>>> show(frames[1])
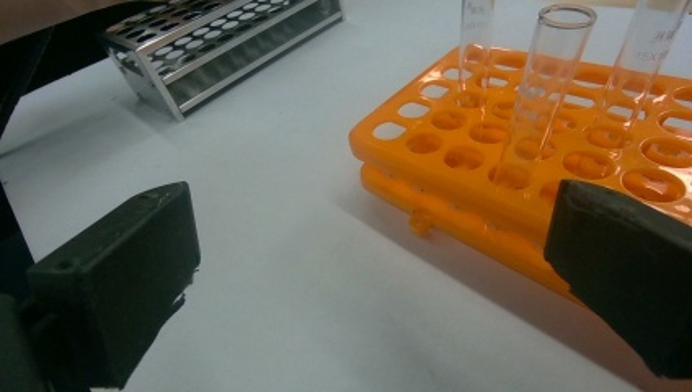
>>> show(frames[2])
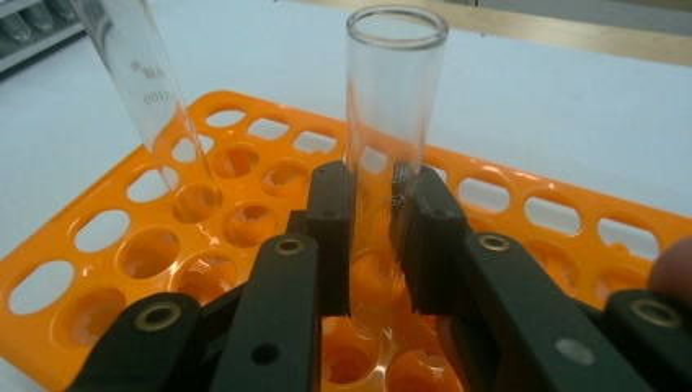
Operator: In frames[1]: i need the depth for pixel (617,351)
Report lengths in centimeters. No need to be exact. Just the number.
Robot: 14
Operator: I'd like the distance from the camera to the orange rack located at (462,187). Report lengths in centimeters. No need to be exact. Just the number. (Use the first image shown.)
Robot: 16
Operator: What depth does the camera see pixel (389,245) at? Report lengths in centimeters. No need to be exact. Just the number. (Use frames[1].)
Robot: 20
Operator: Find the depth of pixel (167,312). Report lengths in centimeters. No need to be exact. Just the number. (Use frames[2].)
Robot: 6
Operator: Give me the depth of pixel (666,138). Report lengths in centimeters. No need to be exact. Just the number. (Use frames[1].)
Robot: 15
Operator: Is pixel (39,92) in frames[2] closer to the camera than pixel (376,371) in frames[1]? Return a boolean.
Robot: false
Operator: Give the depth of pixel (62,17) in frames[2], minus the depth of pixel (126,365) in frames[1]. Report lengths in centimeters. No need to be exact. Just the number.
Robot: 23
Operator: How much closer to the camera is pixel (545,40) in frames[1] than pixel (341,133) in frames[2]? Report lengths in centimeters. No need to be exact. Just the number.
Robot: 4
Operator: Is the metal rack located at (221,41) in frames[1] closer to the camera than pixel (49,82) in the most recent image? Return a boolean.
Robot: false
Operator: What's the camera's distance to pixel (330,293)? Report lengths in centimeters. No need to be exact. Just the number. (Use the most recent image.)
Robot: 8
